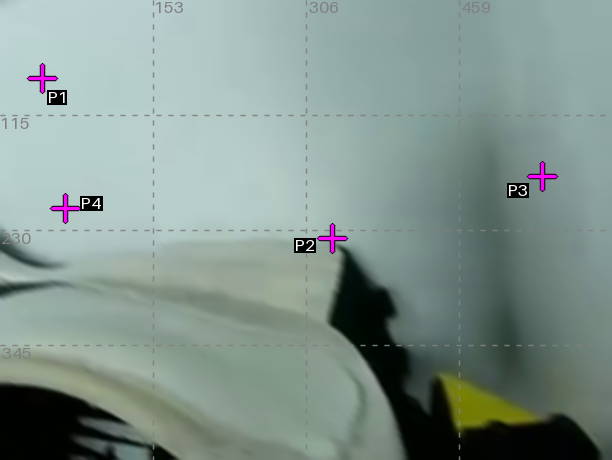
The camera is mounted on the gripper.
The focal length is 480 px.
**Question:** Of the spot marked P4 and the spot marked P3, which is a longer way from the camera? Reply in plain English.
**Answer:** Comparing how far the spot marked P4 and the spot marked P3 are from the camera, the farther is the spot marked P4.

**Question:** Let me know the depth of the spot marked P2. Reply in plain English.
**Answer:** Measured from the camera, the spot marked P2 is 14.4 centimetres away.

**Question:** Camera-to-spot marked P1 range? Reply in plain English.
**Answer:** The spot marked P1 is at a depth of 16.3 centimetres.

